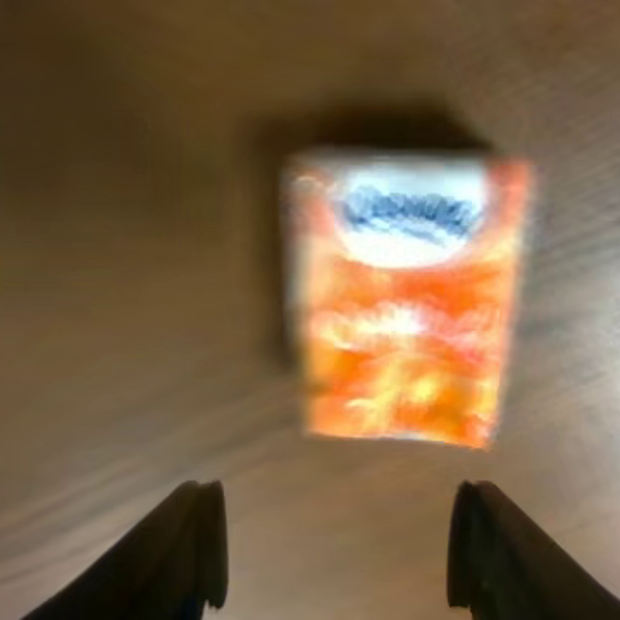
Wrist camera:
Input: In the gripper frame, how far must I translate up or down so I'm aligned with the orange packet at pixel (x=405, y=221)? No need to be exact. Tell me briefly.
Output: Move the gripper 4 centimetres up.
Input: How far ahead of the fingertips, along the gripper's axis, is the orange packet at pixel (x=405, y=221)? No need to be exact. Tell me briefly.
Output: 5 centimetres from the fingertips.
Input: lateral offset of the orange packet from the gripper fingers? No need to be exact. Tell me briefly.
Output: Approximately 2 centimetres to the right.
